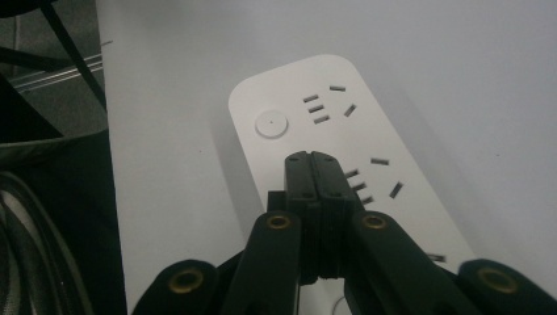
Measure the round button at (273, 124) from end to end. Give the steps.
True span ≈ 1.5 cm
Endpoints: (255, 124), (287, 124)
Apparent span = 287 - 255 = 32 px
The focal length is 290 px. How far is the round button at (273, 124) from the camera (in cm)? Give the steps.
Distance = focal length · true span / apparent span = 290 · 1.5 / 32 = 13.6 cm
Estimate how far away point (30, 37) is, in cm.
119.4
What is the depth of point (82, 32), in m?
1.21
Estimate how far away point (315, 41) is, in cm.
19.8
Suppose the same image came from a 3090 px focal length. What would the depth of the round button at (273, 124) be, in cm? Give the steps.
Distance = focal length · true span / apparent span = 3090 · 1.5 / 32 = 144.8 cm
